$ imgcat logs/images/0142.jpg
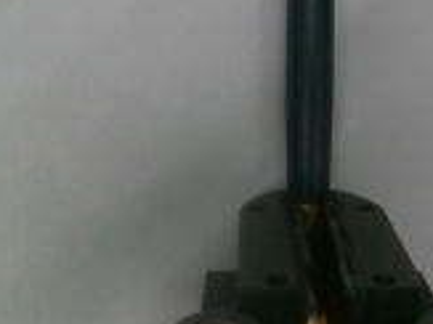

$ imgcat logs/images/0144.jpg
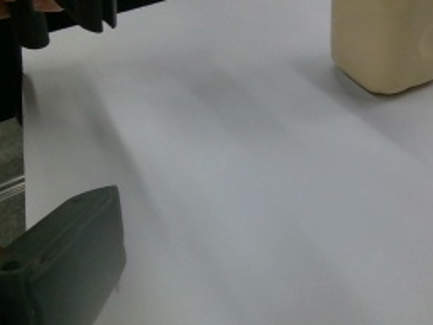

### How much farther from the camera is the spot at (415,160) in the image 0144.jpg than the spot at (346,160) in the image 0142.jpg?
5.2 inches

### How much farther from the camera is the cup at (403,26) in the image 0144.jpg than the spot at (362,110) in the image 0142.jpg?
5.4 inches

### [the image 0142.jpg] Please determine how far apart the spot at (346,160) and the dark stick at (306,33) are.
1.0 inches

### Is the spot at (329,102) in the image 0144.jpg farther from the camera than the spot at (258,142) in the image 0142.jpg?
Yep

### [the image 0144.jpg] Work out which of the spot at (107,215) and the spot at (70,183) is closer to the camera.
The spot at (107,215)

